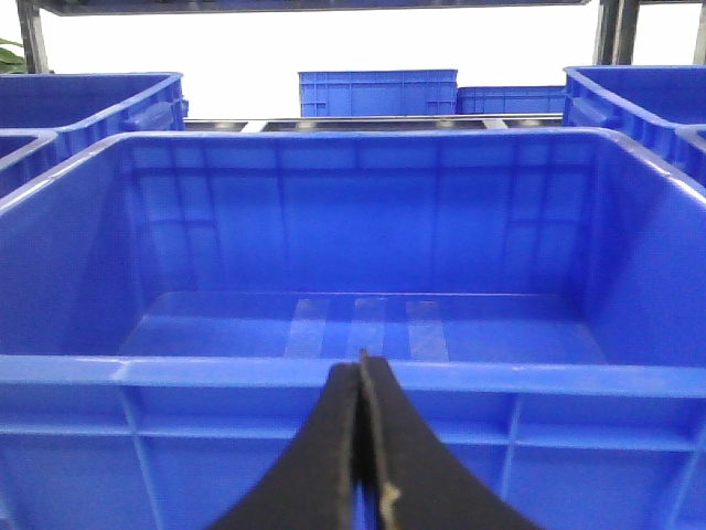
how much do we translate the arm in the plane at right angles to the fingers to target the empty blue box at (354, 373)
(Unit: millimeters) Format: JSON Use signs: + is left and up.
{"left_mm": 2, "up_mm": 12}
What distance is the empty blue box at (354, 373) from the camera at, in millimeters? Format: JSON
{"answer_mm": 104}
